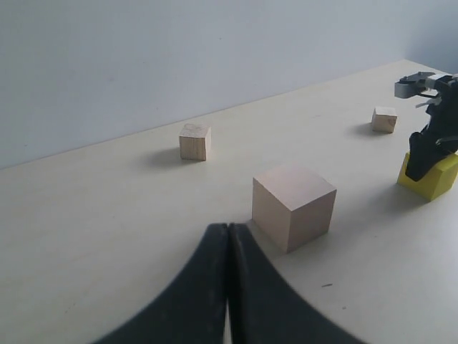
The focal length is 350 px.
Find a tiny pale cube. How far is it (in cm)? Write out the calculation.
Location: (384, 119)
Opposite edges: (382, 132), (385, 108)
Size in pixels = √((385 - 382)² + (132 - 108)²) = 24 px
True size ≈ 5.2 cm
Depth = focal length · true size / size in pixels = 350 · 5.2 / 24 = 75.8 cm
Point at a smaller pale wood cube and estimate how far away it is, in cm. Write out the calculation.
Location: (195, 142)
Opposite edges: (195, 124), (195, 160)
Size in pixels = 160 - 124 = 36 px
True size ≈ 6.8 cm
Depth = focal length · true size / size in pixels = 350 · 6.8 / 36 = 66.1 cm
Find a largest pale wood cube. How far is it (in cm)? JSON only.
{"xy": [293, 206], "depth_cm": 43.4}
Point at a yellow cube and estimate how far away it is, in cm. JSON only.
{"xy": [433, 177], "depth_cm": 53.7}
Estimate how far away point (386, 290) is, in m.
0.42
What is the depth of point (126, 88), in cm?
69.0
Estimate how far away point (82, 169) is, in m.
0.64
